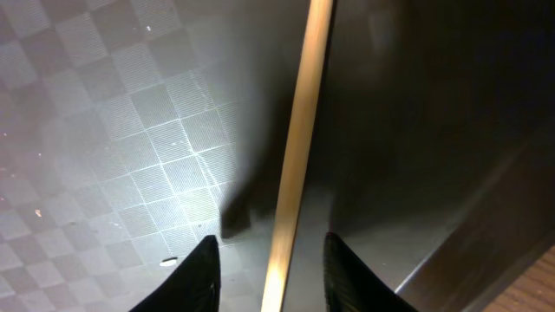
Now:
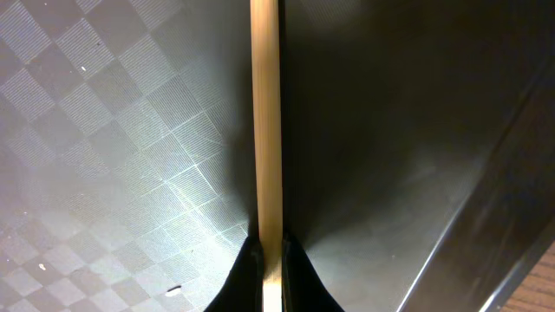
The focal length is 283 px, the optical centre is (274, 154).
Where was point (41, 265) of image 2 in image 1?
[37, 211]
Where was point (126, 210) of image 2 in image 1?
[146, 172]
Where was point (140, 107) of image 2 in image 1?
[193, 78]
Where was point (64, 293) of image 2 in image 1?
[52, 244]
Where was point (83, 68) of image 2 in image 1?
[148, 28]
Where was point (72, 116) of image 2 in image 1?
[121, 70]
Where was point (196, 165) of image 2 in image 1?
[230, 144]
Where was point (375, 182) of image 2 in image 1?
[386, 194]
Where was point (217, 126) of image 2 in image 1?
[260, 112]
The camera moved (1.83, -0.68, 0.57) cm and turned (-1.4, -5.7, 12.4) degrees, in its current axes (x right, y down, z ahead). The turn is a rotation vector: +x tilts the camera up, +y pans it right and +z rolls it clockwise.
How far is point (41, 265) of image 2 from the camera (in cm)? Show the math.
Same point in image 1: (37, 211)
Lens distortion: small
Corrected for the turn = (37, 211) rotated by (1.4, 5.7, -12.4) degrees = (98, 243)
Parallax in x = 98 − 41 = 57 px
Pixels from centre = 98 − 274 = -176 px
Depth = (focal length × move right − pixels from centre × move ahead) / parallax = (283 × 1.83 − (-176) × 0.57) / 57 = (517.89 − (-100.32)) / 57 = 618.21 / 57 = 10.8 cm
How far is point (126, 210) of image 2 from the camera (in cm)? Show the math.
Same point in image 1: (146, 172)
Lens distortion: small
Corrected for the turn = (146, 172) rotated by (1.4, 5.7, -12.4) degrees = (184, 188)
Parallax in x = 184 − 126 = 58 px
Pixels from centre = 184 − 274 = -90 px
Depth = (focal length × move right − pixels from centre × move ahead) / parallax = (283 × 1.83 − (-90) × 0.57) / 58 = (517.89 − (-51.3)) / 58 = 569.19 / 58 = 9.8 cm
